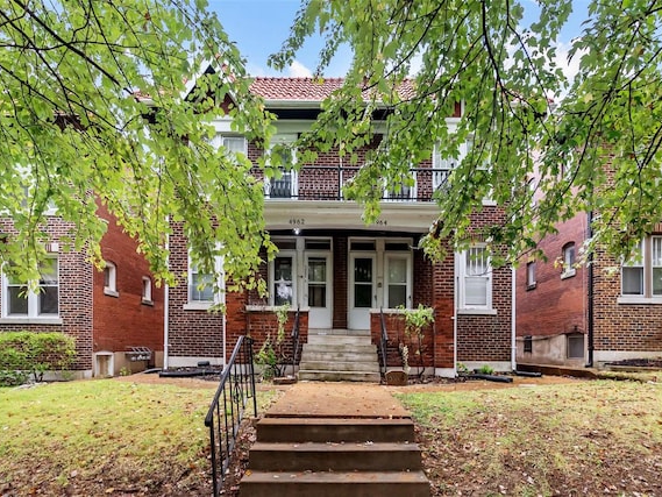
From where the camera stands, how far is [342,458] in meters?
4.56

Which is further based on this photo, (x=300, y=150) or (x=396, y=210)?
(x=396, y=210)

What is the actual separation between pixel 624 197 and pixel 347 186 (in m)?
3.46

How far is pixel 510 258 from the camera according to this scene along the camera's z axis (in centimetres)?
508

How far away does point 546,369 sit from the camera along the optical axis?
39.5 ft

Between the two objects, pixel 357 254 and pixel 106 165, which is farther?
pixel 357 254

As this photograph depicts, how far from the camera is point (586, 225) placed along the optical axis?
12569mm

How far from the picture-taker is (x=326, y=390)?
728 centimetres

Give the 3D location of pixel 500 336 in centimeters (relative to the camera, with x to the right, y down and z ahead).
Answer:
(440, 229, 1135)

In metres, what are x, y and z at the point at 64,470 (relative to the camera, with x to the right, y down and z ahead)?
(-2.89, 2.41, 4.82)

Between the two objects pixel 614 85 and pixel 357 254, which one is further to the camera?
pixel 357 254

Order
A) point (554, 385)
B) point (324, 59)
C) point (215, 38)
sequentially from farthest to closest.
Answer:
point (554, 385) > point (324, 59) > point (215, 38)

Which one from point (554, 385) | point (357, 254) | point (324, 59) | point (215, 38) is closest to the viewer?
point (215, 38)

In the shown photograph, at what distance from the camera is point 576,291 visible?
42.1 ft

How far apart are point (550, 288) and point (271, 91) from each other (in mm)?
10943

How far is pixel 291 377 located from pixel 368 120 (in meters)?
6.00

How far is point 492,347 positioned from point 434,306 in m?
2.43

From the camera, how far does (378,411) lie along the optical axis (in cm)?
549

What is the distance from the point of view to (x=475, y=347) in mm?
11323

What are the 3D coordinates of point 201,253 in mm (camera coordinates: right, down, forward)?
(-1426, 51, 4885)

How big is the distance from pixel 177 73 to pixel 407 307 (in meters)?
9.11

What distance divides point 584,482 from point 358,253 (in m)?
8.31

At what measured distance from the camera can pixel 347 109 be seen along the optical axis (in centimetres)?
461
